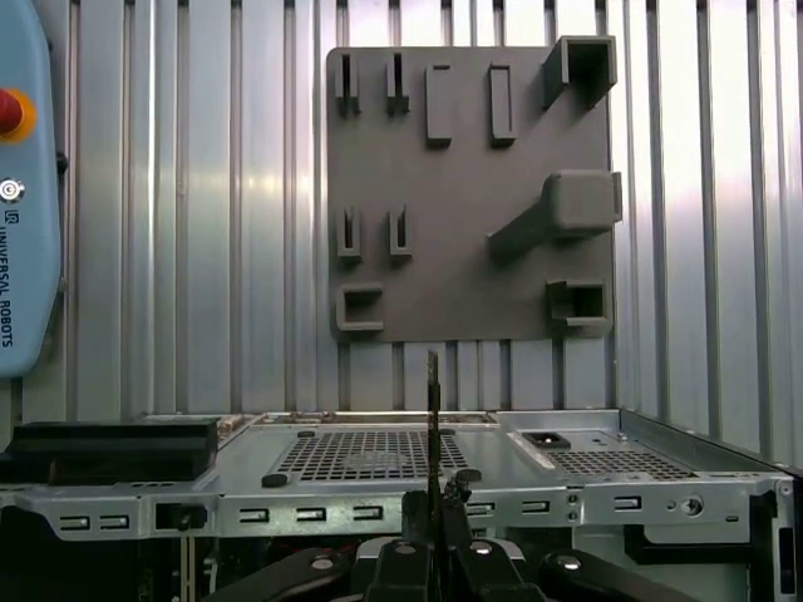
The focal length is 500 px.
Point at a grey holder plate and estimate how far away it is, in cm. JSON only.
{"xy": [449, 138], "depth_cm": 35.2}
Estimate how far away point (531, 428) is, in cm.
35.2
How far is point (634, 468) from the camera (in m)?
0.267
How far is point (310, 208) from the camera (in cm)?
36.3
